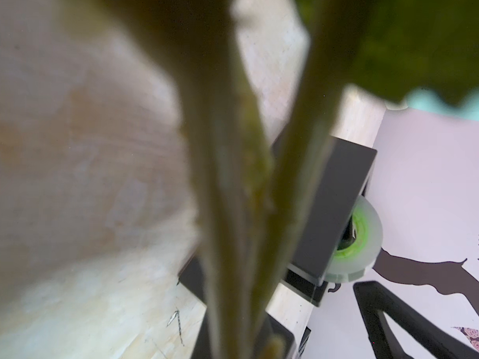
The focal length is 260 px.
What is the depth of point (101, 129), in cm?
7.5
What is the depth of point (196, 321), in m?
0.159
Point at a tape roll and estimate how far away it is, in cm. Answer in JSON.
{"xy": [354, 258], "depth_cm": 13.2}
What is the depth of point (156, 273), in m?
0.115
